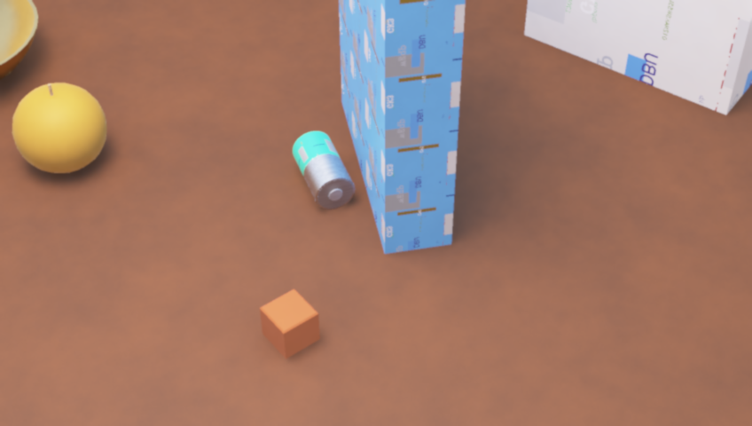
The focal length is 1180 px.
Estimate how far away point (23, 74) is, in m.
1.07
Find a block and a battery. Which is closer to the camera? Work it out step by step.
Block: pixel (290, 323), depth ≈ 81.5 cm
Battery: pixel (323, 170), depth ≈ 92.6 cm
Compare the depths: 81.5 < 92.6
Closer to the camera: block
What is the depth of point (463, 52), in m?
1.09
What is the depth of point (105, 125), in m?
0.96
